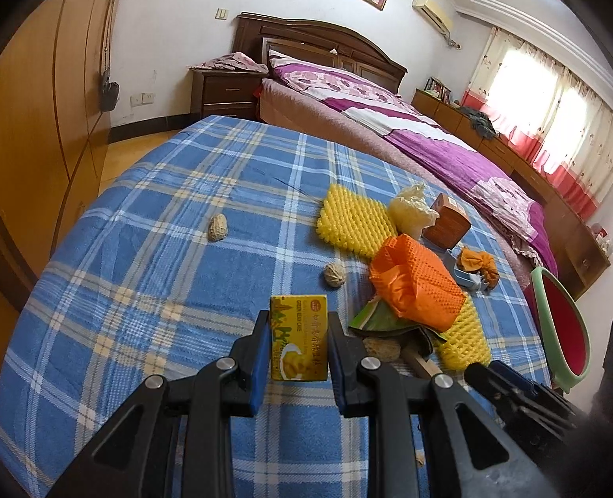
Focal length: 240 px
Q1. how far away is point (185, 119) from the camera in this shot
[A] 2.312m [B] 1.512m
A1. [B] 1.512m

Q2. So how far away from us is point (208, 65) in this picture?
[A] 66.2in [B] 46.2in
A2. [B] 46.2in

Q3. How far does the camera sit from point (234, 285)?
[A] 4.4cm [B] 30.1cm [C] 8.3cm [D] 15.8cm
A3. [D] 15.8cm

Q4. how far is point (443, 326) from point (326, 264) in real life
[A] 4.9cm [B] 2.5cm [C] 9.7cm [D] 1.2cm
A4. [C] 9.7cm

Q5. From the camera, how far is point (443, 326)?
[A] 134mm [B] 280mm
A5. [A] 134mm

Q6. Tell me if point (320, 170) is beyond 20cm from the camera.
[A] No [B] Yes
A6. [B] Yes

